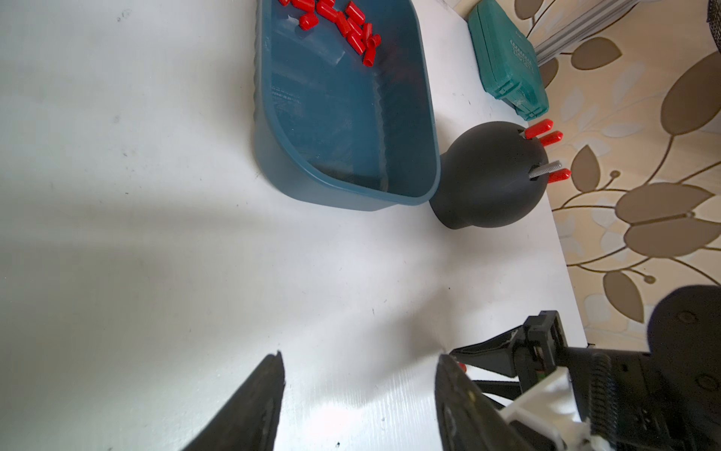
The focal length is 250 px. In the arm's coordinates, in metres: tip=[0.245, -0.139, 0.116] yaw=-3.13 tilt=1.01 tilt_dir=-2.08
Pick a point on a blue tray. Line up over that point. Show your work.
Blue tray: pixel (346, 143)
Where the gripper would land: (265, 348)
Offset right in the picture ≈ 0.056 m
Offset up in the picture ≈ 0.177 m
Picture right, in the arm's axes = (cos(yaw), sin(yaw)) = (cos(-3.13), sin(-3.13)) = (-1.000, -0.012)
Picture up, in the arm's axes = (-sin(yaw), cos(yaw)) = (0.012, -1.000)
Move = offset right × picture right + offset up × picture up = 0.056 × (-1.000, -0.012) + 0.177 × (0.012, -1.000) = (-0.054, -0.178) m
New position = tip + move = (0.245, -0.139) + (-0.054, -0.178) = (0.191, -0.317) m
Distance to move = √((-0.054)² + (-0.178)²) = 0.186 m
Lined up before moving (within 0.02 m)? 0.186 ≥ 0.02, so no
